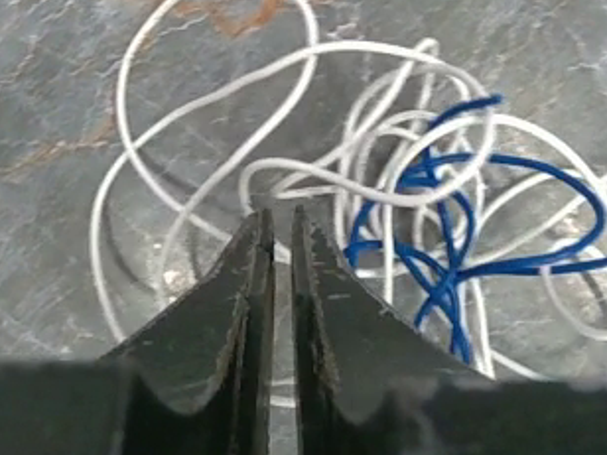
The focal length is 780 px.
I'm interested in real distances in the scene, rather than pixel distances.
The vector from the spot at 548,347 to the spot at 519,365 has a length of 0.9 centimeters.
In this image, the depth of the spot at 152,123 is roughly 18.2 centimeters.
Measured from the camera, the spot at 127,101 is 18.1 centimeters away.
From where the picture was taken, the spot at 548,347 is about 18.8 centimeters away.
The spot at 127,101 lies at a distance from the spot at 377,111 of about 6.0 centimeters.
The estimated depth of the spot at 377,111 from the camera is 18.2 centimeters.
The depth at the spot at 363,298 is 10.3 centimeters.
